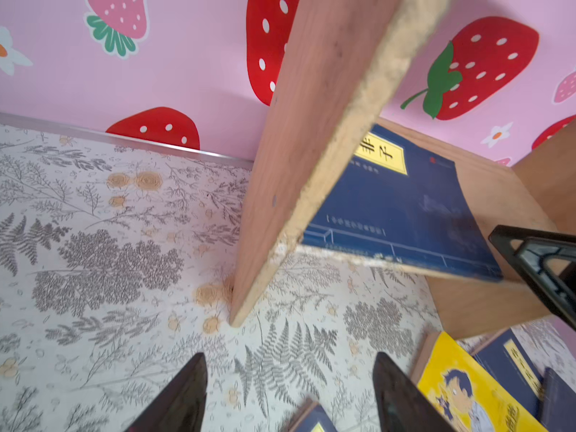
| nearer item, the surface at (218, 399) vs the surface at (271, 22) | The surface at (218, 399). |
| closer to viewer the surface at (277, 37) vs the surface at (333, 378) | The surface at (333, 378). |
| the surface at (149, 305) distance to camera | 302 millimeters. |
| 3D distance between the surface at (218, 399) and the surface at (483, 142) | 724 millimeters. |
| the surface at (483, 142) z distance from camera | 578 millimeters. |
